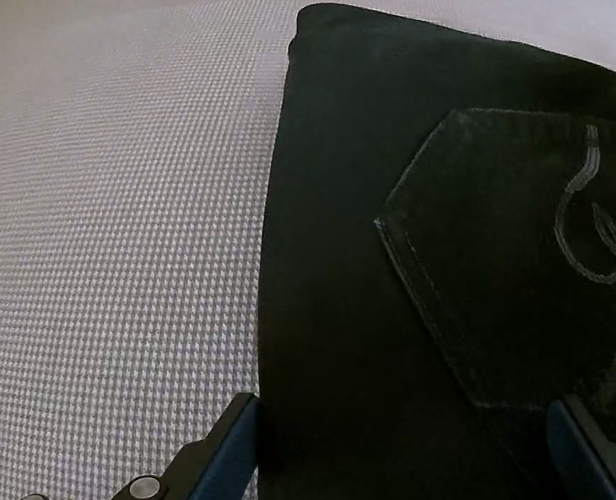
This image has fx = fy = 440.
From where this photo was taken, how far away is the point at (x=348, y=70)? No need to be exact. roughly 16 cm
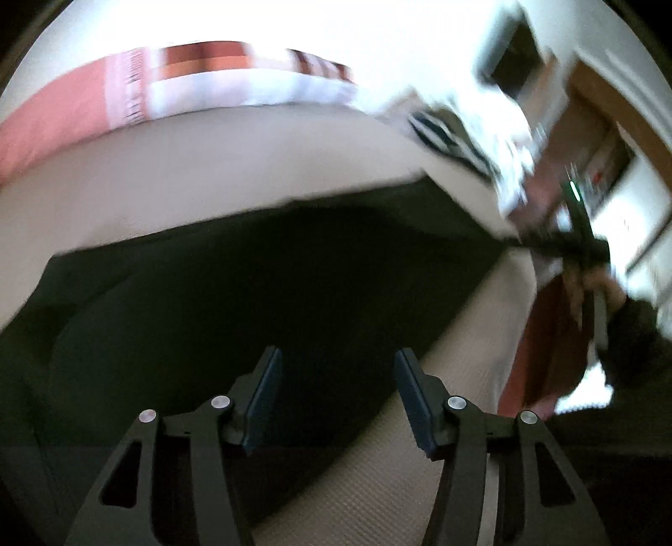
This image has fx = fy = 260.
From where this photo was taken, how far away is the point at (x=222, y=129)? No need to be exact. roughly 33 cm
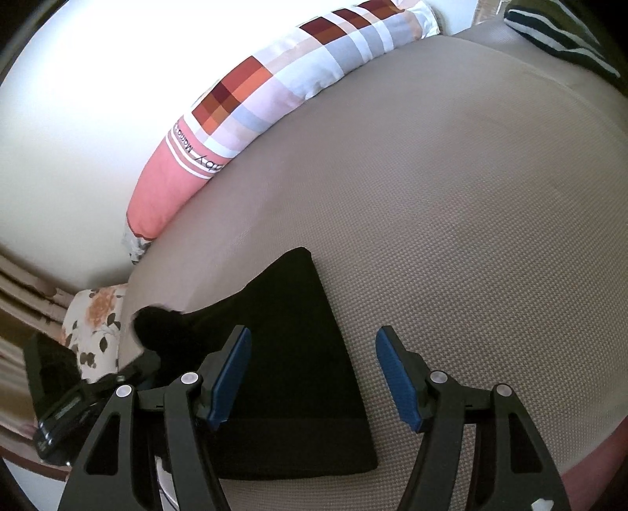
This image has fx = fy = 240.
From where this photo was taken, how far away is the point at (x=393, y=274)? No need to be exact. roughly 18 cm
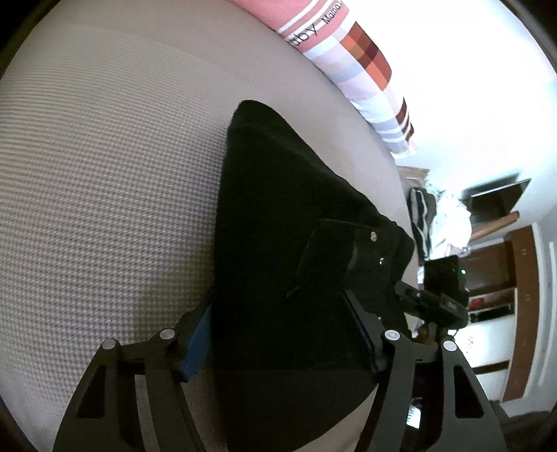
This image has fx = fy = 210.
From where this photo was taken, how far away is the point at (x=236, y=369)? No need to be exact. roughly 10 cm
